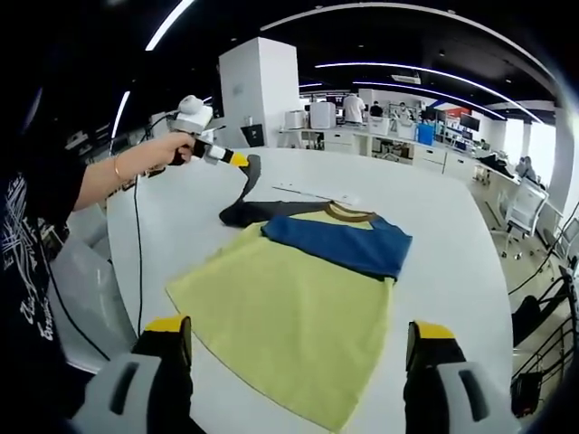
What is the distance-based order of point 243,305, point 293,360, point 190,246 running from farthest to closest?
point 190,246
point 243,305
point 293,360

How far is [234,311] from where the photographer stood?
0.848 feet

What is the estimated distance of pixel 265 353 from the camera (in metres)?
0.20

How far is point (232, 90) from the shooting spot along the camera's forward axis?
233.7 centimetres

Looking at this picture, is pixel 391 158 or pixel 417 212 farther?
pixel 391 158

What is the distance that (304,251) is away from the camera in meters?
0.36

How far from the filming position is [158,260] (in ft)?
1.17

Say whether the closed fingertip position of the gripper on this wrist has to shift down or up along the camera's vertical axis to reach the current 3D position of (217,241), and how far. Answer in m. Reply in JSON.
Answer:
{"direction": "up", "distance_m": 0.035}

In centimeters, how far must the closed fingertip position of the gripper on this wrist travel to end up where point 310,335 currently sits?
12.5

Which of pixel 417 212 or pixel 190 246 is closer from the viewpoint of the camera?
pixel 190 246

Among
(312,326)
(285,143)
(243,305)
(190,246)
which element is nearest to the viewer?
(312,326)

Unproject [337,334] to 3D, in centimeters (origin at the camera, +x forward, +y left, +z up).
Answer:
(22.1, -5.3, -13.4)

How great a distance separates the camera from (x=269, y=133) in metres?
2.58

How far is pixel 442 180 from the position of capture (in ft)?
2.24

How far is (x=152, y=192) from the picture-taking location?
0.81 metres

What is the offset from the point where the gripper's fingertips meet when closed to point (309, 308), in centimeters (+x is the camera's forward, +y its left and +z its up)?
(13.1, -0.6, -5.4)

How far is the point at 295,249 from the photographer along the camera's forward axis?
1.207 ft

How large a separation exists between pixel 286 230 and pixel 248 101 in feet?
9.47

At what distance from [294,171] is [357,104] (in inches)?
158.62

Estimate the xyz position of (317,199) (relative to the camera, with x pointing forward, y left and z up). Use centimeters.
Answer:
(54.4, -5.9, 9.7)

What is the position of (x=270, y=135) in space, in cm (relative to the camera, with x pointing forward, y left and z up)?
(260.8, 41.9, 148.7)

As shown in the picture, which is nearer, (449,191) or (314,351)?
(314,351)

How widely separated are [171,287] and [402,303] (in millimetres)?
401

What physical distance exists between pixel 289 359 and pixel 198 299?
178mm

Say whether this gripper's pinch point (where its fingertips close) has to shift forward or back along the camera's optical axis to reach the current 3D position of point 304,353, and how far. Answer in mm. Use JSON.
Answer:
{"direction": "forward", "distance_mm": 76}

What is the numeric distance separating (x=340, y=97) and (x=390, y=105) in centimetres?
208.9

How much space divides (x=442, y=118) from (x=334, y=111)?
4171 mm
